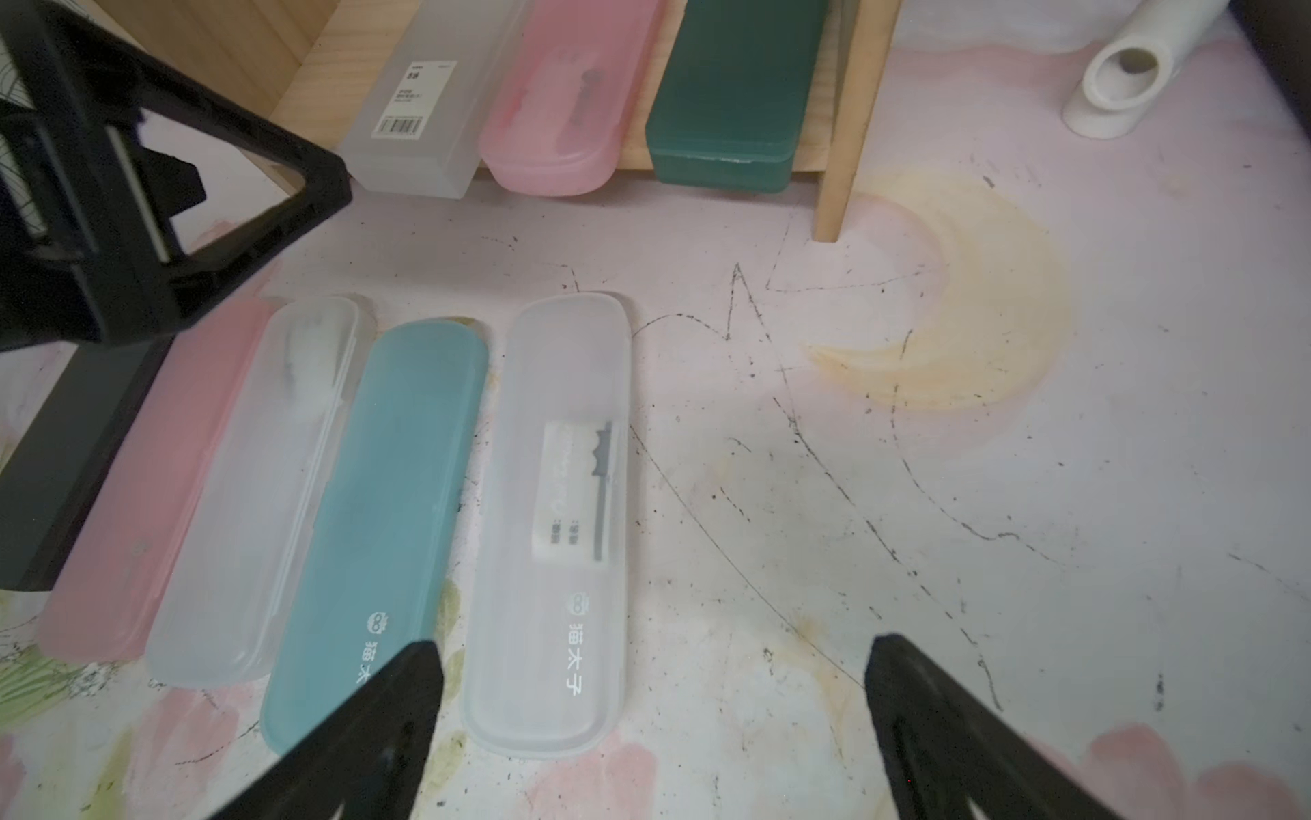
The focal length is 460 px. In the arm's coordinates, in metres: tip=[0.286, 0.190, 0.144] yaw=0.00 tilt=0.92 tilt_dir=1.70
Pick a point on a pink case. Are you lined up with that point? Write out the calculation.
Pink case: pixel (553, 134)
Spot straight below the gripper: (697, 649)
Error right in the image ≈ -0.059 m
Error up in the image ≈ 0.217 m
Image right, in the arm's axes = (cos(yaw), sin(yaw)) = (cos(0.00), sin(0.00)) = (1.000, 0.000)
Image up, in the arm's axes = (-sin(yaw), cos(yaw)) = (0.000, 1.000)
Move = error right * image right + error up * image up = -0.059 * (1.000, 0.000) + 0.217 * (0.000, 1.000) = (-0.059, 0.217) m
New position = tip + move = (0.286, 0.190) + (-0.059, 0.217) = (0.227, 0.407) m
Length of the move = sqrt((-0.059)^2 + 0.217^2) = 0.225 m
Lined up (within 0.02 m)? 0.225 >= 0.02, so no
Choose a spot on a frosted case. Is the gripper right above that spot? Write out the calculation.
Frosted case: pixel (543, 661)
Spot straight below the gripper: (697, 649)
Error right in the image ≈ -0.070 m
Error up in the image ≈ -0.006 m
Image right, in the arm's axes = (cos(yaw), sin(yaw)) = (cos(0.00), sin(0.00)) = (1.000, 0.000)
Image up, in the arm's axes = (-sin(yaw), cos(yaw)) = (0.000, 1.000)
Move = error right * image right + error up * image up = -0.070 * (1.000, 0.000) + (-0.006) * (0.000, 1.000) = (-0.070, -0.006) m
New position = tip + move = (0.286, 0.190) + (-0.070, -0.006) = (0.216, 0.184) m
Length of the move = sqrt((-0.070)^2 + (-0.006)^2) = 0.070 m
Lined up (within 0.02 m)? 0.070 >= 0.02, so no
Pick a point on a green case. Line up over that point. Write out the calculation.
Green case: pixel (726, 117)
Spot straight below the gripper: (697, 649)
Error right in the image ≈ 0.027 m
Error up in the image ≈ 0.202 m
Image right, in the arm's axes = (cos(yaw), sin(yaw)) = (cos(0.00), sin(0.00)) = (1.000, 0.000)
Image up, in the arm's axes = (-sin(yaw), cos(yaw)) = (0.000, 1.000)
Move = error right * image right + error up * image up = 0.027 * (1.000, 0.000) + 0.202 * (0.000, 1.000) = (0.027, 0.202) m
New position = tip + move = (0.286, 0.190) + (0.027, 0.202) = (0.313, 0.392) m
Length of the move = sqrt(0.027^2 + 0.202^2) = 0.204 m
Lined up before moving (within 0.02 m)? 0.204 >= 0.02, so no
